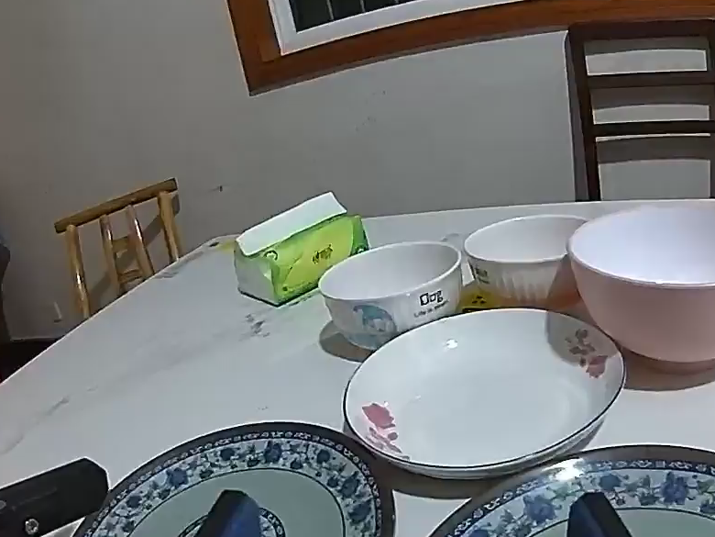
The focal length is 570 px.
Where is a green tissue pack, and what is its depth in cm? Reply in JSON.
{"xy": [280, 260], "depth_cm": 58.0}
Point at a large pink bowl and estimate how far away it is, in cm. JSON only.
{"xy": [673, 293], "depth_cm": 27.6}
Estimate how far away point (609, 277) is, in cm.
30.2
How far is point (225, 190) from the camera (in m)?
1.522
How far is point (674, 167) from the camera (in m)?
1.114
